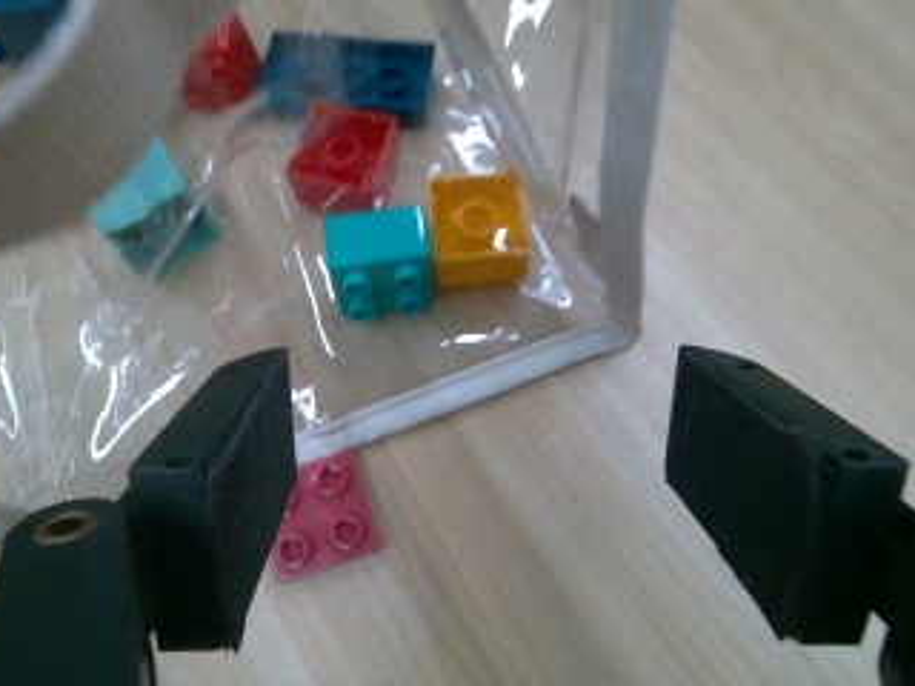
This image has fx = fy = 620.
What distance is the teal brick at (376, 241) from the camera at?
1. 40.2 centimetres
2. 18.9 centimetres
2. 18.9 centimetres
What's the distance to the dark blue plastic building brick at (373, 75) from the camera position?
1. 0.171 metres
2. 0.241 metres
2. 0.241 metres
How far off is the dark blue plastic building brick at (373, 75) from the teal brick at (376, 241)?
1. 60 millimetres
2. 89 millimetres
2. 89 millimetres
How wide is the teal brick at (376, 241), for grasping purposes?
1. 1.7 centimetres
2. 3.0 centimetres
2. 3.0 centimetres
